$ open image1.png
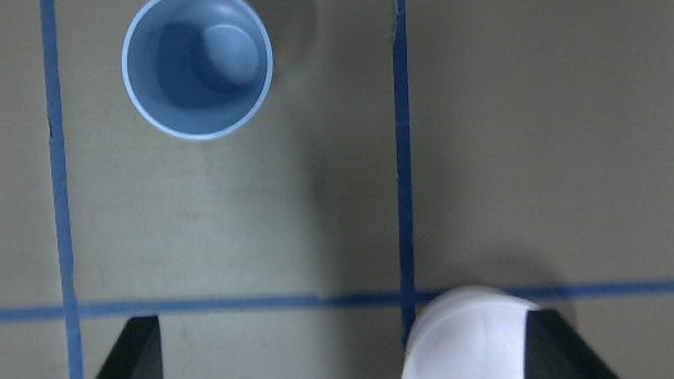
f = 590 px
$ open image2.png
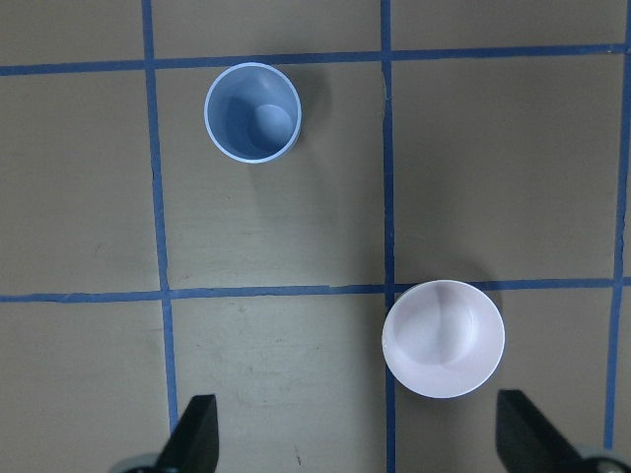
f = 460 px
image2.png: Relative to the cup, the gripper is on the left.
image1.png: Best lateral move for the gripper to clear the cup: right.
